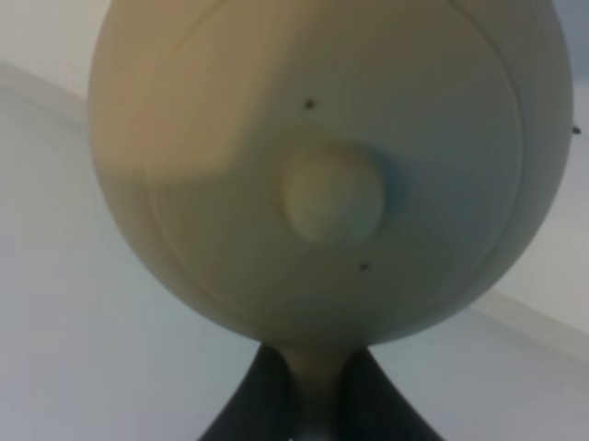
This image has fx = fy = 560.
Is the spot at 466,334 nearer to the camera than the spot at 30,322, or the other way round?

The spot at 30,322

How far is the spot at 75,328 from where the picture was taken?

About 34.2 centimetres

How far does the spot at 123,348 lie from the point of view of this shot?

About 34.8 centimetres

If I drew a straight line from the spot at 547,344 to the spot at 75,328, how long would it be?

About 30.8 centimetres

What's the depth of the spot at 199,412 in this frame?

About 35.2 centimetres

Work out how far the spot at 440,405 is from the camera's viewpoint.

About 36.6 centimetres

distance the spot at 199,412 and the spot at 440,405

About 15.5 centimetres

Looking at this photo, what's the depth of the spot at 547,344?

About 38.5 centimetres

